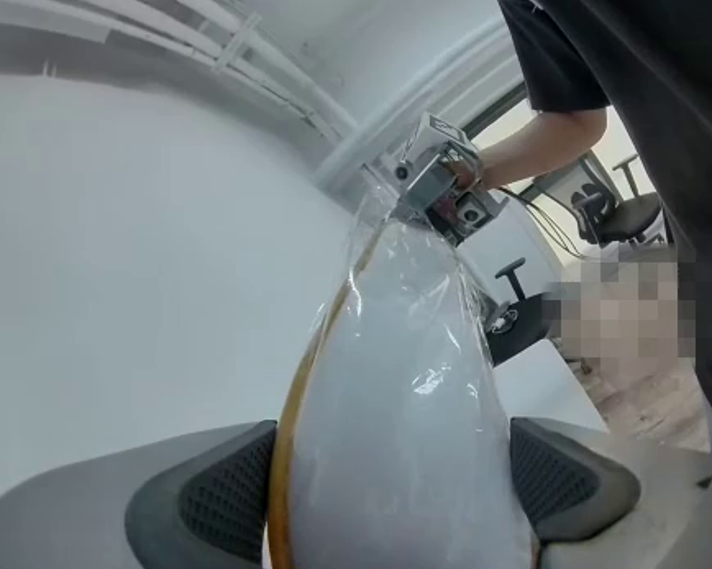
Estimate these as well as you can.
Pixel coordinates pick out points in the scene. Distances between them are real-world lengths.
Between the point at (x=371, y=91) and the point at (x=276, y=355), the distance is 242.8 centimetres.
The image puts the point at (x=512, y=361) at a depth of 49.9 centimetres.
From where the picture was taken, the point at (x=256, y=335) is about 70.8 centimetres away.
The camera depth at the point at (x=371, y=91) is 201.6 centimetres.
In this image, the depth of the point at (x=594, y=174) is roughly 135.2 centimetres.
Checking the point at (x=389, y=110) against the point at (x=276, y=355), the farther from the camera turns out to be the point at (x=389, y=110).
